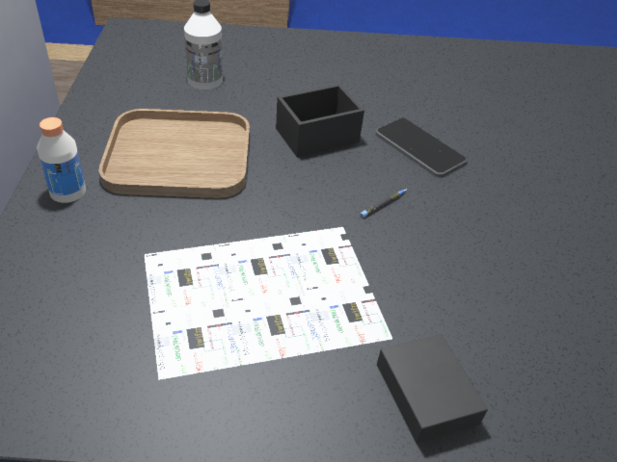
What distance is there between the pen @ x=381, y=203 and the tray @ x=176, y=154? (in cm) 35.1 cm.
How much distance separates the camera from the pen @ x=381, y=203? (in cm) 98.1 cm.
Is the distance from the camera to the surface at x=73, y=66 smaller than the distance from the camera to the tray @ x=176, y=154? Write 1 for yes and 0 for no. 0
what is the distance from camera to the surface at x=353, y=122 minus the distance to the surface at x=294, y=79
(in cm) -17.7 cm.
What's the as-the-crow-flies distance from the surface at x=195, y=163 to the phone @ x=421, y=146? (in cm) 39.2 cm.
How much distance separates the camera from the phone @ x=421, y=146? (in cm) 109.8 cm.
